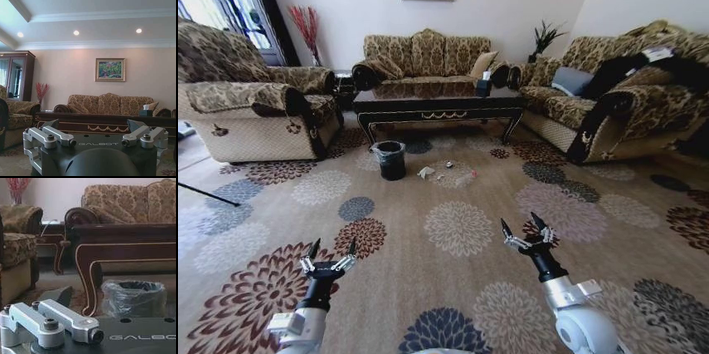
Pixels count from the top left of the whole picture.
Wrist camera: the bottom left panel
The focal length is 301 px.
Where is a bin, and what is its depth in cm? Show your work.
Pixel: (133, 297)
Endpoints: (104, 299), (166, 299)
Size in pixels = 166 − 104 = 62 px
True size ≈ 24.5 cm
Distance from the camera = focal length × true size ÷ size in pixels = 301 × 24.5 ÷ 62 = 118.9 cm
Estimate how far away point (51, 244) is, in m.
2.791
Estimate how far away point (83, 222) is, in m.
2.834
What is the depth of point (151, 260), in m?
1.655
